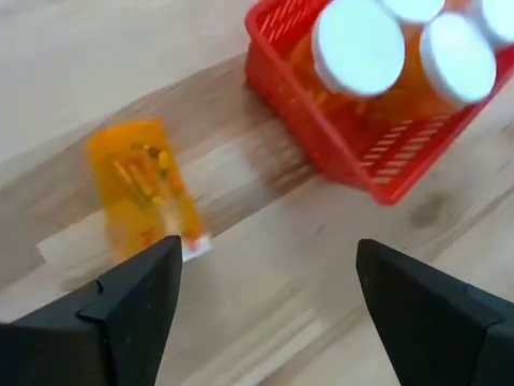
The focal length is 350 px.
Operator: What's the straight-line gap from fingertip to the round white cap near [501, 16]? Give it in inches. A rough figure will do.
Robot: 7 in
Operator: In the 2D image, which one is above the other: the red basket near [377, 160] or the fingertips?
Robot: the red basket near [377, 160]
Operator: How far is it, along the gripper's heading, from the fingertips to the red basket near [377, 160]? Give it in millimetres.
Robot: 100 mm
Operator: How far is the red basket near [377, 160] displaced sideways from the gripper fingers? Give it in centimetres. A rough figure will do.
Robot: 7 cm to the right
